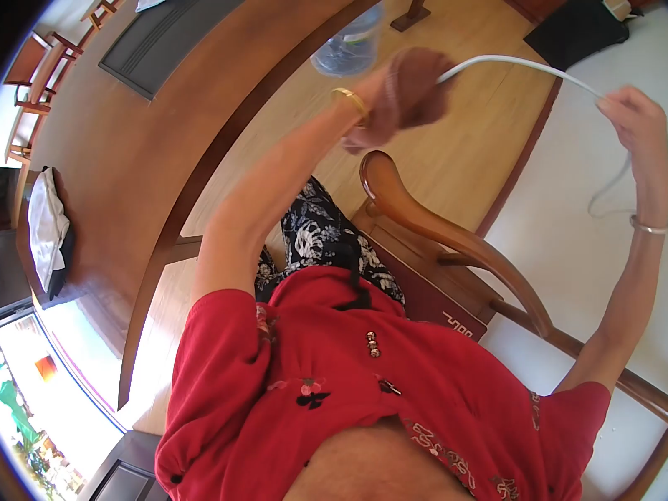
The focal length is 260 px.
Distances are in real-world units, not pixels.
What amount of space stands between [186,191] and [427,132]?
0.925 m

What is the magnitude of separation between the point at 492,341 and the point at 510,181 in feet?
2.463

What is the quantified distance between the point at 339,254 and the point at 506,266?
294 mm

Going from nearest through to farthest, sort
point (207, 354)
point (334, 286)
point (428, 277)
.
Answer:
point (207, 354) → point (334, 286) → point (428, 277)

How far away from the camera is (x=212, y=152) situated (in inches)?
13.54

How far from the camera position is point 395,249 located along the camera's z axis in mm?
573

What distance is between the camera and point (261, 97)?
346mm

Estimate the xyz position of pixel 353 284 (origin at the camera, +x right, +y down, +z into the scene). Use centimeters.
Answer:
(3.0, 5.2, 39.4)

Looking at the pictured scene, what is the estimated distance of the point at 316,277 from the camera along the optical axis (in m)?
0.403

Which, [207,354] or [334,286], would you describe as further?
[334,286]

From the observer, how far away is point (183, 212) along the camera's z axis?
370 mm

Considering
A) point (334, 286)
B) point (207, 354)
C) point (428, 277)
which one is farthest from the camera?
point (428, 277)

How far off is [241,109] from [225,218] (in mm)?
214

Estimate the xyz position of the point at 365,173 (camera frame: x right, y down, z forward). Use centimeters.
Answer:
(4.0, -10.1, 32.8)

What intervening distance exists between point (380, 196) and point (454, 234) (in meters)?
0.112

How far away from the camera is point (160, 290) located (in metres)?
0.394

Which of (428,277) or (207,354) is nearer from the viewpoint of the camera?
(207,354)

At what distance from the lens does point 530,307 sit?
1.125 ft

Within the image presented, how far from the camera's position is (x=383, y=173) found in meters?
0.317

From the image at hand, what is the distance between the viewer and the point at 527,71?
878 millimetres

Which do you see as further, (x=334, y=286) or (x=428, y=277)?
(x=428, y=277)

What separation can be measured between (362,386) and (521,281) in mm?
327

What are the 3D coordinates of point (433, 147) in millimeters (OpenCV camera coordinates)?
(401, -428, 952)
